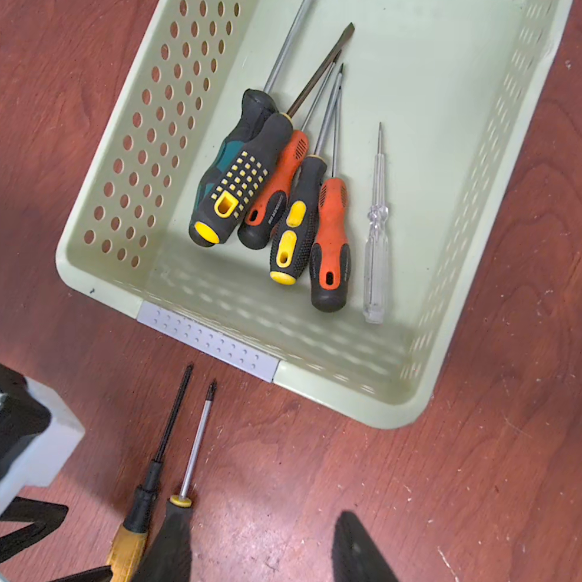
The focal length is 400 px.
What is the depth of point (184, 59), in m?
0.268
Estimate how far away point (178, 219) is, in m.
0.305
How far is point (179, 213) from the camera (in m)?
0.306
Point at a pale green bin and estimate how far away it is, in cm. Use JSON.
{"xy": [458, 29], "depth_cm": 27.5}
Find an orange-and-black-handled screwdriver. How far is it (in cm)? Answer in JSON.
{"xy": [266, 208], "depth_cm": 26.6}
